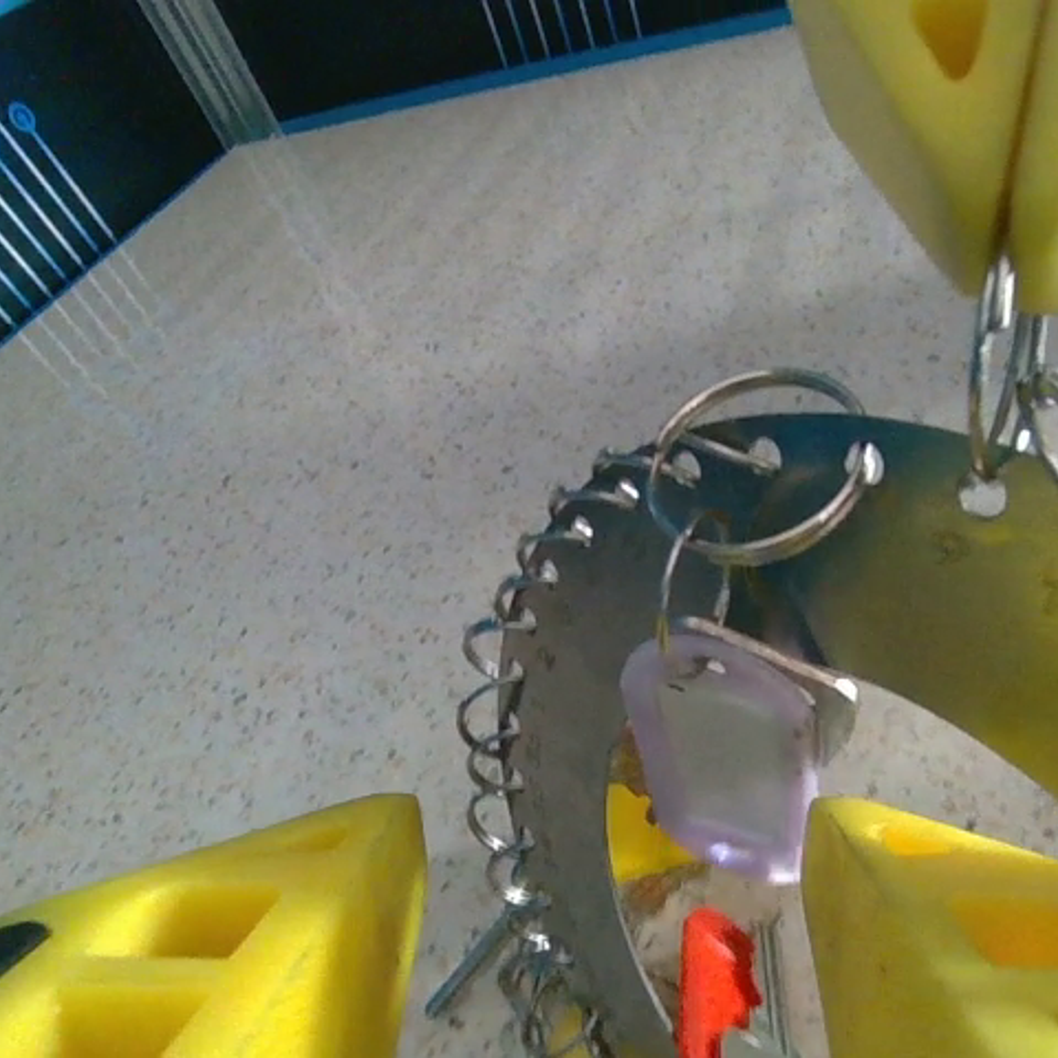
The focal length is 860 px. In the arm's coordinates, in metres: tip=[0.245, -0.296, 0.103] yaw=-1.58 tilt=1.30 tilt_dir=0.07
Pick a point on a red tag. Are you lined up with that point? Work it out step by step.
Red tag: at (719, 986)
Where the gripper would land if lowered straight down: (720, 1019)
Gap right in the picture ≈ 0.000 m
Gap up in the picture ≈ 0.005 m
Picture right, in the arm's axes = (cos(yaw), sin(yaw)) = (cos(-1.58), sin(-1.58)) = (-0.009, -1.000)
Picture up, in the arm's axes = (-sin(yaw), cos(yaw)) = (1.000, -0.009)
Move = gap right × picture right + gap up × picture up = 0.000 × (-0.009, -1.000) + 0.005 × (1.000, -0.009) = (0.005, 0.000) m
New position = tip + move = (0.245, -0.296) + (0.005, 0.000) = (0.250, -0.296) m
Distance to move = √(0.005² + 0.000²) = 0.005 m
Lined up (within 0.02 m)? 0.005 < 0.02, so yes
